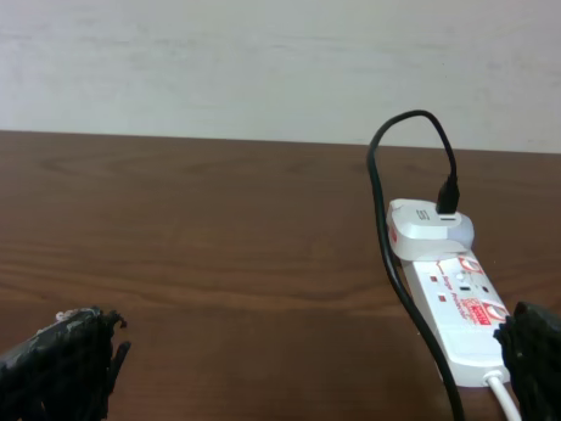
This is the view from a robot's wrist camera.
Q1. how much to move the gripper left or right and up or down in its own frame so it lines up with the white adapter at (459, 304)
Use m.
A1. right 0.119 m / down 0.125 m

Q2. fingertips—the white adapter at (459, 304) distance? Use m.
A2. 0.241 m

